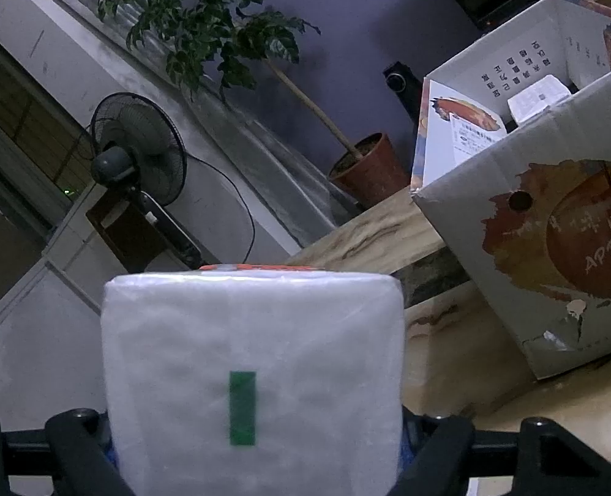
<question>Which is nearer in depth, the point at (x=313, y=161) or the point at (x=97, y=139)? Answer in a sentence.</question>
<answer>Of the point at (x=313, y=161) and the point at (x=97, y=139), the lower depth value goes to the point at (x=97, y=139).</answer>
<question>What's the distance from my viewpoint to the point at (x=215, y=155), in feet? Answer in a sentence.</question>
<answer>Looking through the camera, the point at (x=215, y=155) is about 5.4 feet away.</answer>
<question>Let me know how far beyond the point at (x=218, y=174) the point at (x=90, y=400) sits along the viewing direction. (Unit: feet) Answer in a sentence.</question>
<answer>The additional distance from the camera to the point at (x=90, y=400), beyond the point at (x=218, y=174), is 2.7 feet.</answer>
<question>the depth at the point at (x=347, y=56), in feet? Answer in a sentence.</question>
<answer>Seen from the camera, the point at (x=347, y=56) lies at a depth of 5.3 feet.</answer>
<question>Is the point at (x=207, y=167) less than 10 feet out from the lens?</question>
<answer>Yes</answer>
